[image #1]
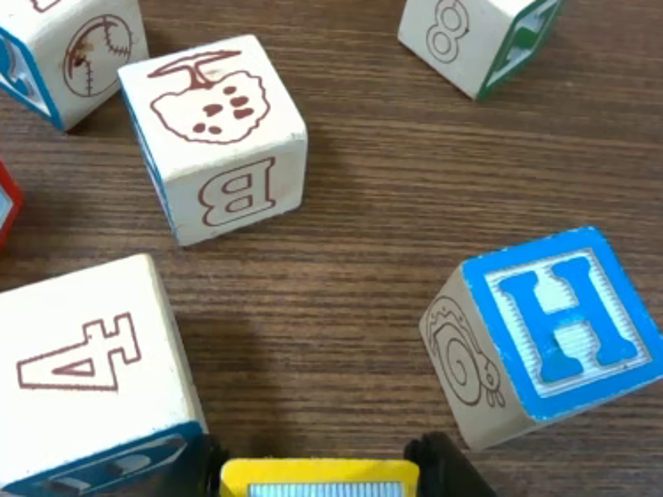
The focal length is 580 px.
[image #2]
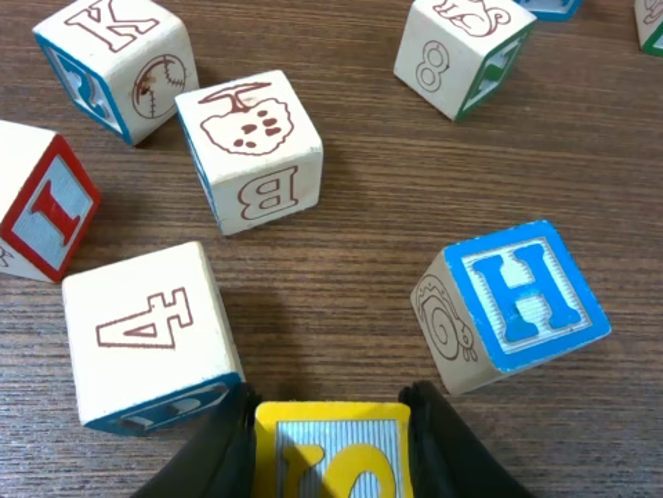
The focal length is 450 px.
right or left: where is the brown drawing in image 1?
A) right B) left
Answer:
B
